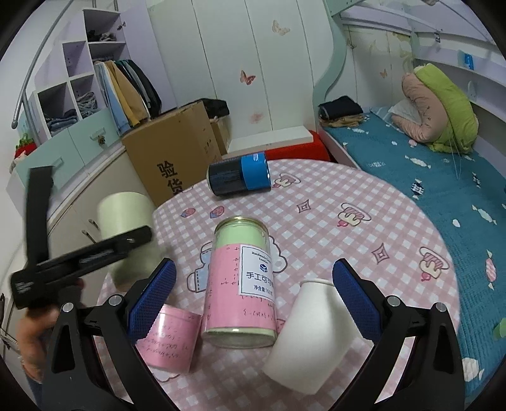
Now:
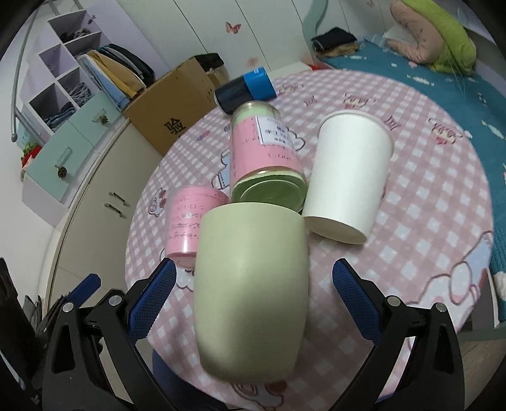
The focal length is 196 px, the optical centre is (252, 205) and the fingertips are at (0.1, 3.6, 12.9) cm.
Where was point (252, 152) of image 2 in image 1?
[229, 302]
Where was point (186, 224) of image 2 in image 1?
[159, 342]
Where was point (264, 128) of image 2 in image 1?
[246, 268]
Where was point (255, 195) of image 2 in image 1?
[225, 338]
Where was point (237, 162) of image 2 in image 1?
[212, 305]
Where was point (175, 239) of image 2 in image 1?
[147, 351]
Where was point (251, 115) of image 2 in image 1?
[237, 241]
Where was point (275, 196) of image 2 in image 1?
[244, 341]
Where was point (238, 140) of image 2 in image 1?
[217, 273]
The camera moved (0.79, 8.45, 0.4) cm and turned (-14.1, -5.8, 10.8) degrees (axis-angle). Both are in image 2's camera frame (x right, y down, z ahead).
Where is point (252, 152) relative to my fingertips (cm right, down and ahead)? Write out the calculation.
In image 1: (229, 302)
Lens distortion: too large to triangulate
Estimated depth ≈ 15.4 cm
Right of the camera = (x - centre x) · depth / focal length = (252 - 252) · 15.4 / 196 = 0.0 cm
Down from the camera = (y - centre y) · depth / focal length = (152 - 205) · 15.4 / 196 = -4.2 cm
From the fingertips = (right, down, depth) - fingertips = (0.0, -4.2, 15.4) - (0.1, 3.6, 12.9) = (-0.1, -7.8, 2.5) cm
Between the fingers? no
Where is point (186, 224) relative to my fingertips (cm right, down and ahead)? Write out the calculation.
In image 1: (159, 342)
Lens distortion: too large to triangulate
Estimated depth ≈ 16.1 cm
Right of the camera ≈ -5.7 cm
Down from the camera ≈ 1.6 cm
From the fingertips = (right, down, depth) - fingertips = (-5.7, 1.6, 16.1) - (0.1, 3.6, 12.9) = (-5.8, -2.0, 3.2) cm
Between the fingers? no
